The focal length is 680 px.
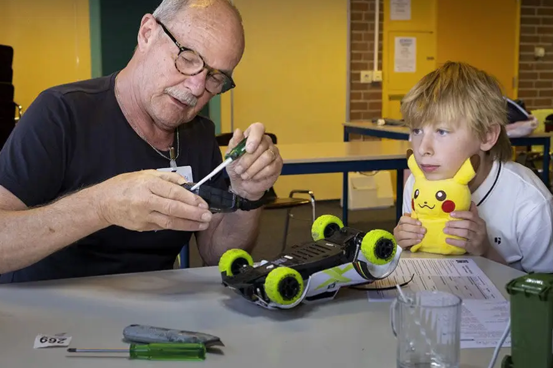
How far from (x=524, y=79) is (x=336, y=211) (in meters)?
2.76

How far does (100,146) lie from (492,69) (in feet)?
20.6

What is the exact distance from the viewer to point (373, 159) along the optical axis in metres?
3.70

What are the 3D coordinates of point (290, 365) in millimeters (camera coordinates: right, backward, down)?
(20, -996, 265)

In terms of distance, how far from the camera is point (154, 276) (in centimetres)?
148

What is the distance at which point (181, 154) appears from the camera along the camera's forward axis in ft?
5.94

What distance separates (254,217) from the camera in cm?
176

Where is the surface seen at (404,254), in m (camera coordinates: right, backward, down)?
(0.31, -1.65, 0.17)

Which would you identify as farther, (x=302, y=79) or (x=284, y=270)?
(x=302, y=79)

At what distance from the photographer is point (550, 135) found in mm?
4502

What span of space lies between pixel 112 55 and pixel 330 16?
2.09 metres

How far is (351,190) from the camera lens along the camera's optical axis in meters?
6.32

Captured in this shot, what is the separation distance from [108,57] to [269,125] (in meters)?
1.61

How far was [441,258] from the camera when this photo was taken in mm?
1617

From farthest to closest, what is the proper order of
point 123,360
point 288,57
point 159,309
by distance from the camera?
point 288,57
point 159,309
point 123,360

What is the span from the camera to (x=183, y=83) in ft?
5.27

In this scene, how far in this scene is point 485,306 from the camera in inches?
49.1

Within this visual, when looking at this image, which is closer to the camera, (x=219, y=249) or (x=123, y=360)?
(x=123, y=360)

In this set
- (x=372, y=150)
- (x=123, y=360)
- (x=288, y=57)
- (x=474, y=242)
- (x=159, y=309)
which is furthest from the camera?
(x=288, y=57)

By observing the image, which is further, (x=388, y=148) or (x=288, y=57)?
(x=288, y=57)

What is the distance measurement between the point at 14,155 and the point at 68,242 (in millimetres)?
303

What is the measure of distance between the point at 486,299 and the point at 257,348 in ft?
1.60

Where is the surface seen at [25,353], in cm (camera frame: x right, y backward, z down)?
(-38, -102, 26)
